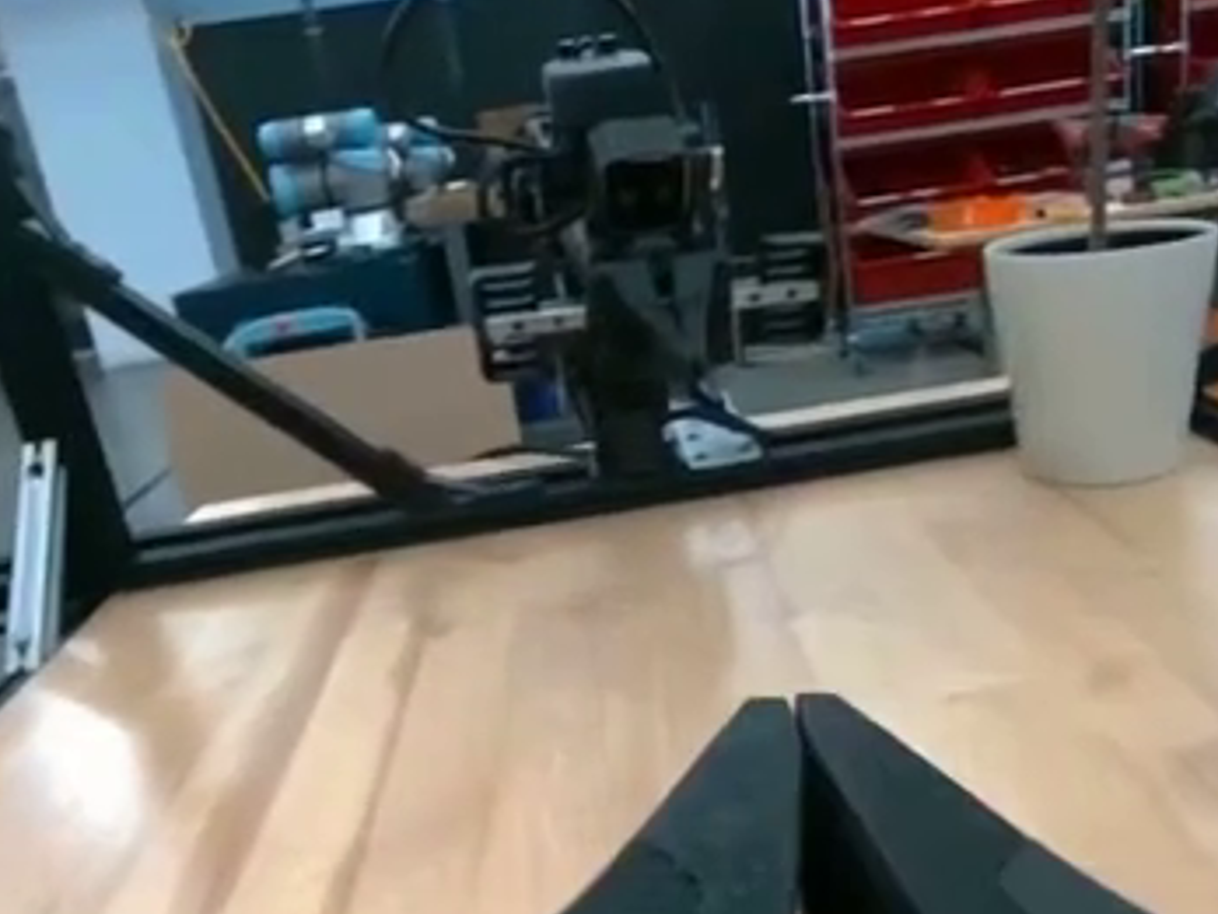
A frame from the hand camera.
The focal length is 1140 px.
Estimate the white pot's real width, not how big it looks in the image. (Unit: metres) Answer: About 0.111 meters, judging by the image.
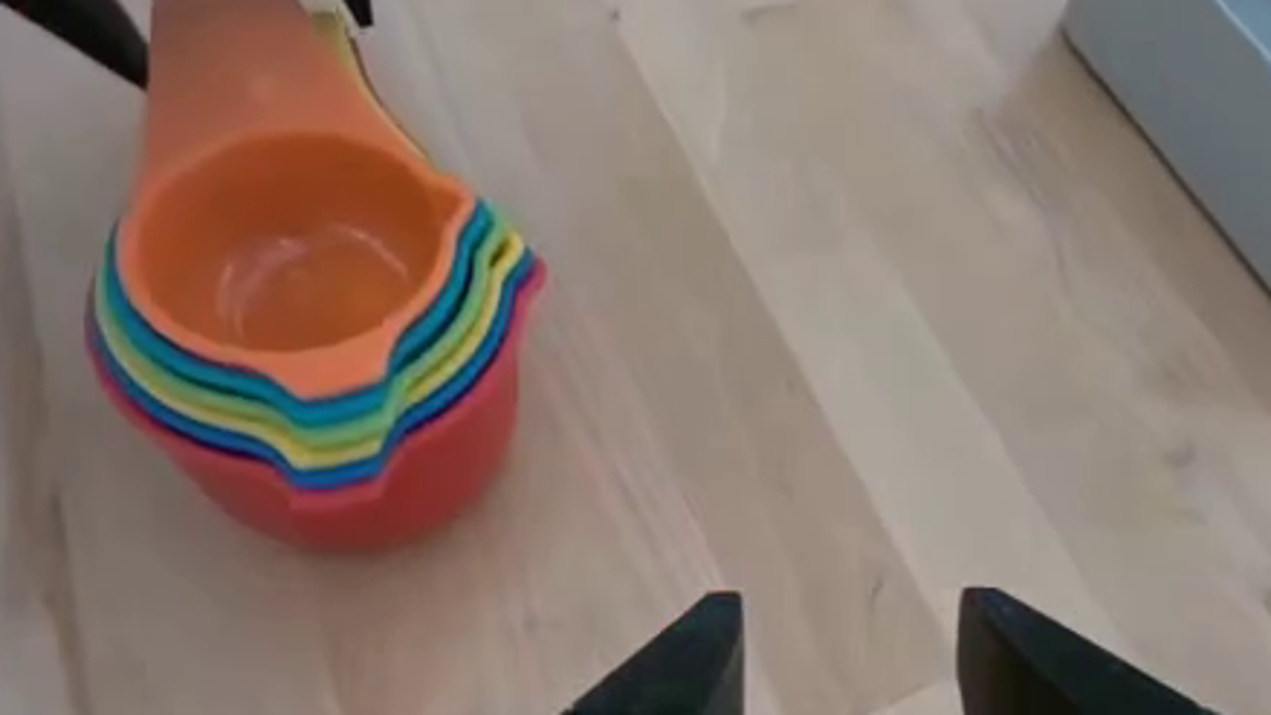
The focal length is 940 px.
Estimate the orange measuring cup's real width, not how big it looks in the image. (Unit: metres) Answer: About 0.064 meters, judging by the image.
